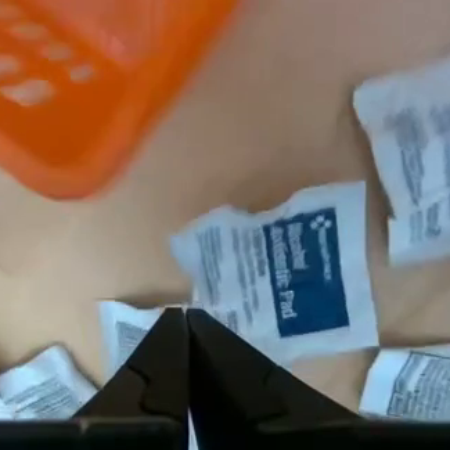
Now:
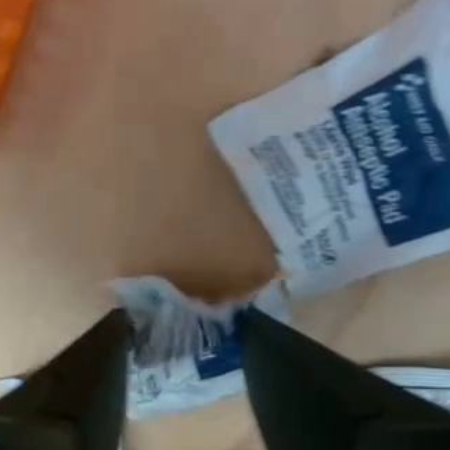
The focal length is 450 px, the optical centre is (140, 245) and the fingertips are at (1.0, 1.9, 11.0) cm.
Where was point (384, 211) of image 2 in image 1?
out of view
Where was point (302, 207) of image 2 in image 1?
[422, 178]
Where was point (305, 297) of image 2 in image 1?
[404, 264]
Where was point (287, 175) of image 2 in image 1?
[416, 146]
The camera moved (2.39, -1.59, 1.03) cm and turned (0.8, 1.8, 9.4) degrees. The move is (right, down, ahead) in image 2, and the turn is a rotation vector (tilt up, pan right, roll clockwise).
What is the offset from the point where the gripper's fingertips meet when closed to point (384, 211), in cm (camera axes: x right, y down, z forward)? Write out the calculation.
In image 1: out of view, so can't triangulate
Depth ~ 9.2 cm
Right of the camera = (x - centre x) * depth / focal length = (384 - 140) * 9.2 / 450 = 5.0 cm
Down from the camera = (y - centre y) * depth / focal length = (211 - 245) * 9.2 / 450 = -0.7 cm
From the fingertips = (right, down, depth) - fingertips = (5.0, -0.7, 9.2) - (1.0, 1.9, 11.0) = (4.0, -2.6, -1.8) cm
Is that point where the fingertips would close? no
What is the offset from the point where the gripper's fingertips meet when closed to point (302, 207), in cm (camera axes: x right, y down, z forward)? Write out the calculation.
In image 1: (422, 178)
Lens distortion: small
With the camera's turn undone = (422, 178) rotated by (-0.8, -1.8, -9.4) degrees = (388, 143)
Parallax in x = 388 - 302 = 86 px
Pixels from centre = 388 - 140 = 248 px
Depth = (focal length * move right - pixels from centre * move ahead) / parallax = (450 * 2.39 - 248 * 1.03) / 86 = (1075.5 - 255.44) / 86 = 820.06 / 86 = 9.5 cm
Right of the camera = (x - centre x) * depth / focal length = (302 - 140) * 9.5 / 450 = 3.4 cm
Down from the camera = (y - centre y) * depth / focal length = (207 - 245) * 9.5 / 450 = -0.8 cm
From the fingertips = (right, down, depth) - fingertips = (3.4, -0.8, 9.5) - (1.0, 1.9, 11.0) = (2.4, -2.7, -1.5) cm
Is that point where the fingertips would close? no
